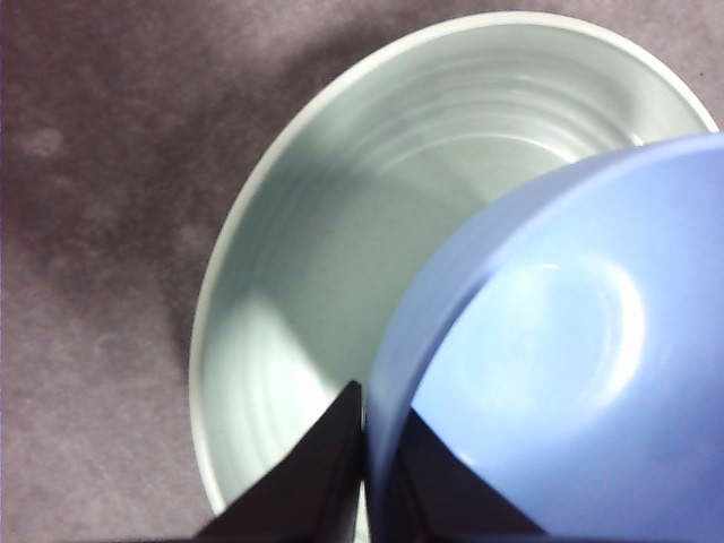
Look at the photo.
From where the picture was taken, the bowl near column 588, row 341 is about 16.8 cm away.
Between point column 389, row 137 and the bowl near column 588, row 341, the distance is 9.2 cm.
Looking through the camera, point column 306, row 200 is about 14.1 cm away.
